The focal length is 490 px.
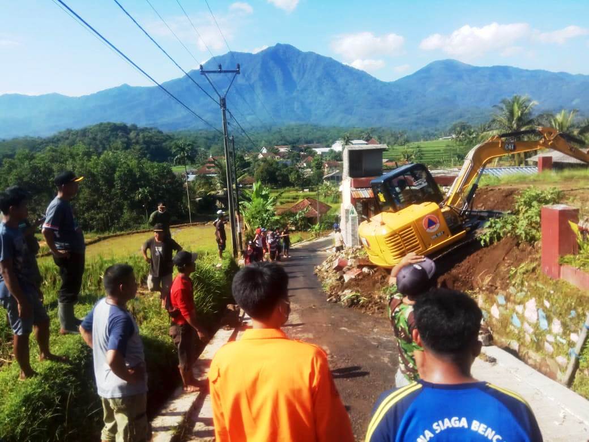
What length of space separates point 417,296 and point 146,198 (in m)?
58.3

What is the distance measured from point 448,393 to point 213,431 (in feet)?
11.3

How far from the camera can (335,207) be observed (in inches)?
1940

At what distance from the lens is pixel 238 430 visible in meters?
2.17

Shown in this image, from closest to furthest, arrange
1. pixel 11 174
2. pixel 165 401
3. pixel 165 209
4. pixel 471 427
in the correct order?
pixel 471 427, pixel 165 401, pixel 165 209, pixel 11 174

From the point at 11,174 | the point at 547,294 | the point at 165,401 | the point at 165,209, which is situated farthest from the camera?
the point at 11,174

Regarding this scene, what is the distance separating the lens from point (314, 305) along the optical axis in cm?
1097

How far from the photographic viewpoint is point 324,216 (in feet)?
143

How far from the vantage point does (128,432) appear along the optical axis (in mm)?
3381

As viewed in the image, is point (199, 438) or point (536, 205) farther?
point (536, 205)

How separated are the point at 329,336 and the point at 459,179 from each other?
528 centimetres

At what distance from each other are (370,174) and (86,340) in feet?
66.2

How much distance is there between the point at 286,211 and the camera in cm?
4356

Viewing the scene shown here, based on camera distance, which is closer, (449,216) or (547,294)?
(547,294)

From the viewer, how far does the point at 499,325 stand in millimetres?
7543

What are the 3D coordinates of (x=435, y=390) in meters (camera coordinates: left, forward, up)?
(-0.52, 1.79, -0.62)

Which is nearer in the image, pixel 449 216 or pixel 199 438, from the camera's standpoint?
pixel 199 438

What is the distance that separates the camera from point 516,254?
8.73m

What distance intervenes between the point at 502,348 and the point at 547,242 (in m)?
1.64

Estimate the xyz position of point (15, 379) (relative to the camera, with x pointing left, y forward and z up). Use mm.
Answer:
(2434, 4270, -1383)

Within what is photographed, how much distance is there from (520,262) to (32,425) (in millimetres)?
7551

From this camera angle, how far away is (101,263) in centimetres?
1043

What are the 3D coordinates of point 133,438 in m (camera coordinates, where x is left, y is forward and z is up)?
(1.13, 3.43, -1.52)
